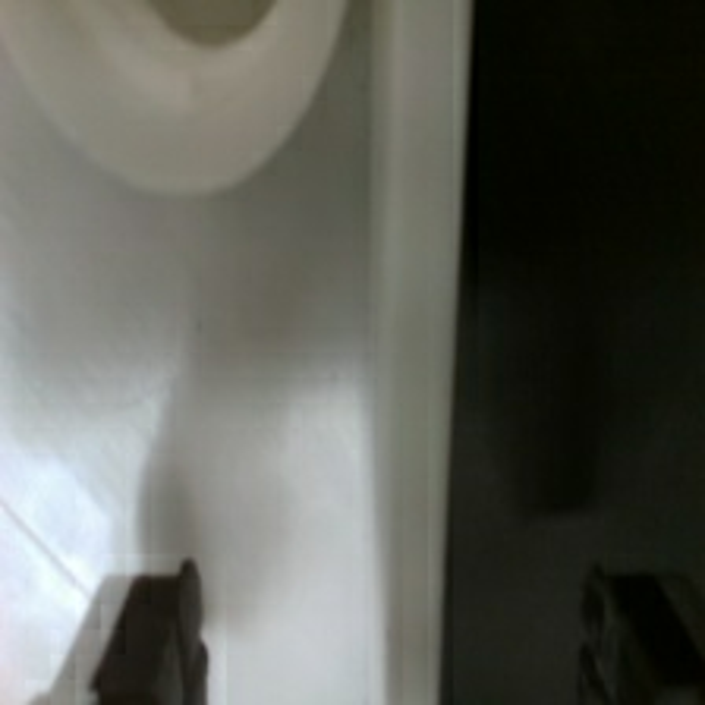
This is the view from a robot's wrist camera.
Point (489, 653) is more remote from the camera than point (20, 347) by 2.2 centimeters.
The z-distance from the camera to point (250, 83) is 7.3 centimeters.
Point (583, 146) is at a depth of 8.1 centimeters.
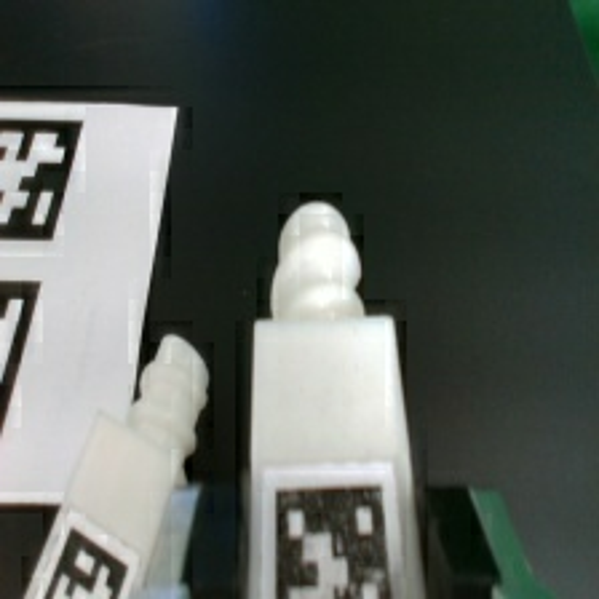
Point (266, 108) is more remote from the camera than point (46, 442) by 7.4 centimeters.
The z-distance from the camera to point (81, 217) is 20.5 centimeters.
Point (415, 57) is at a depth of 26.0 centimeters.
